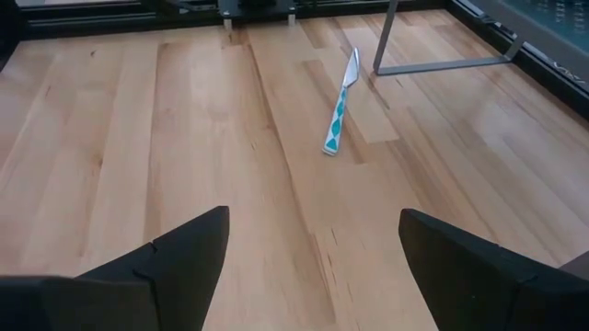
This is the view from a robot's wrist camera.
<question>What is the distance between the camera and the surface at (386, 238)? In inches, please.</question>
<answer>10 in</answer>
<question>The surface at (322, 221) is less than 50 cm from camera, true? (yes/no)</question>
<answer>yes</answer>
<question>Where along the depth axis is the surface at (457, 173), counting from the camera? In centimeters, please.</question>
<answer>31 cm</answer>
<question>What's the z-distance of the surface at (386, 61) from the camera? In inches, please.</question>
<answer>17 in</answer>
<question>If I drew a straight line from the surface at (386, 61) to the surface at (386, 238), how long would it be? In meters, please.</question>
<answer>0.29 m</answer>
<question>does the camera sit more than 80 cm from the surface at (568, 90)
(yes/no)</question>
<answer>no</answer>
